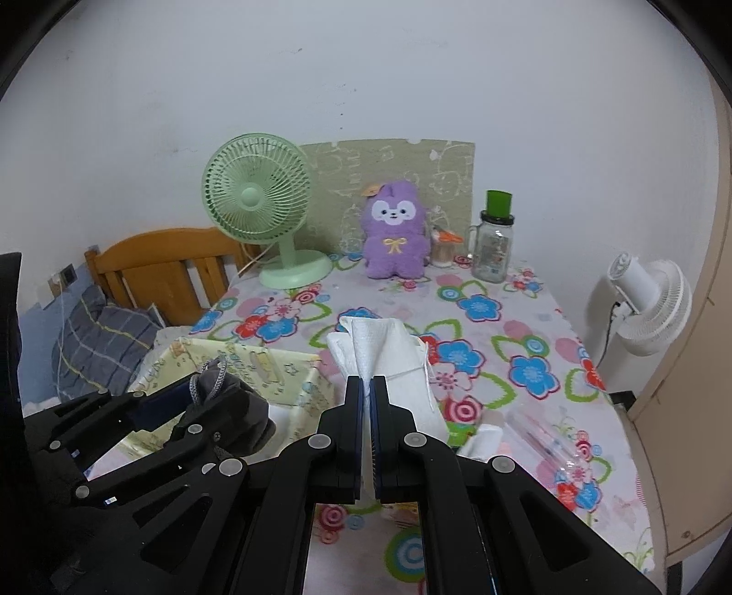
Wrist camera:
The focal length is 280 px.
So how much further back is the spot at (287, 178) than the white folded cloth at (389, 352), then?
About 280 mm
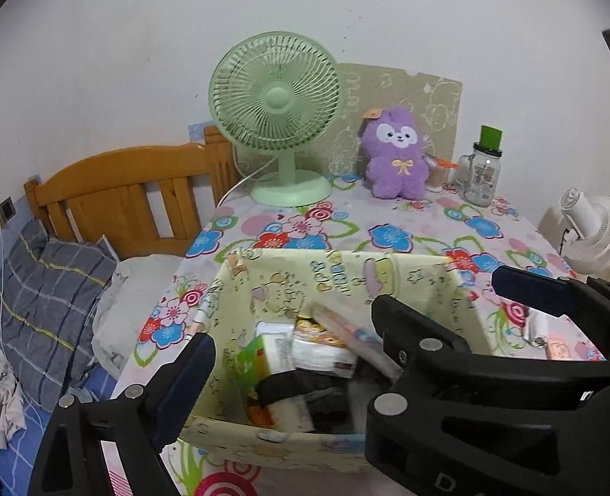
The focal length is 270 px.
So how much further back is the wooden headboard at (127, 187) than the pale yellow cartoon-print fabric box at (346, 277), then?
About 430 mm
